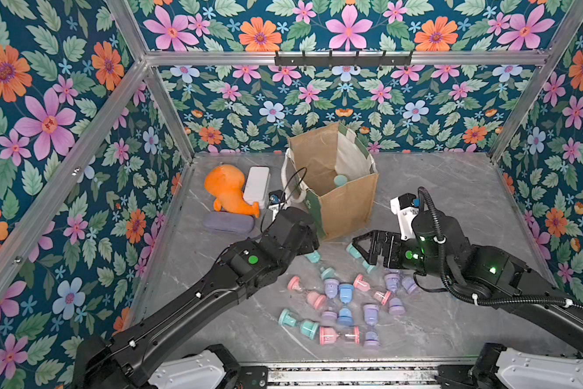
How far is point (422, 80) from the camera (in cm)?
103.5
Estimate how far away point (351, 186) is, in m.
0.857
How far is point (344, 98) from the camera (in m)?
1.085
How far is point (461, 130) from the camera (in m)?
1.186
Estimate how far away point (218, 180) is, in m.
1.048
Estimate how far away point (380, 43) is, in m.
0.934
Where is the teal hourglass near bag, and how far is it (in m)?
(327, 273), 0.894 m
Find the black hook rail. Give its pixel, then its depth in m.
(384, 61), 0.934 m
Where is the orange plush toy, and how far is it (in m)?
(225, 183), 1.052 m
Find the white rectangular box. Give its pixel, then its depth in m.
(258, 179), 1.086 m
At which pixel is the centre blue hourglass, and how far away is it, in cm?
(345, 290), 87.7 cm
